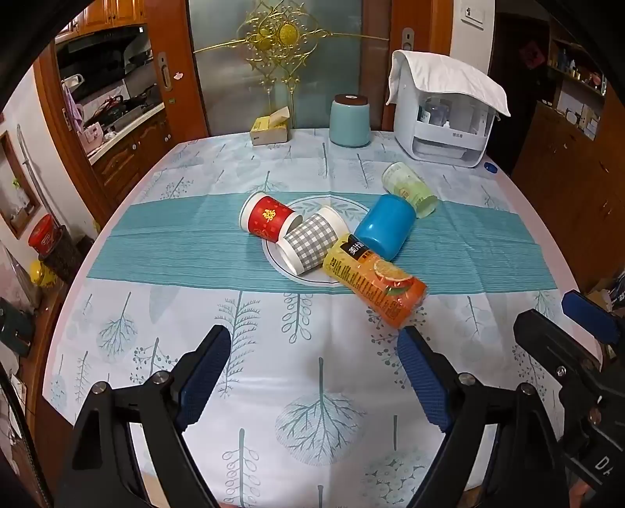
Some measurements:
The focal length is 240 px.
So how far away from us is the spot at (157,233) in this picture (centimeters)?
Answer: Approximately 40.1 cm
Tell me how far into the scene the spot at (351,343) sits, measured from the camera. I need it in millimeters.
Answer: Approximately 274 mm
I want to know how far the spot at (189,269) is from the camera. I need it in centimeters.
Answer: Approximately 34.5 cm
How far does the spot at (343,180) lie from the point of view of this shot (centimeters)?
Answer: Approximately 48.1 cm
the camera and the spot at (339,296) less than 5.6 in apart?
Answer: No
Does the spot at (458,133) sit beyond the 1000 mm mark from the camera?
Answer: No
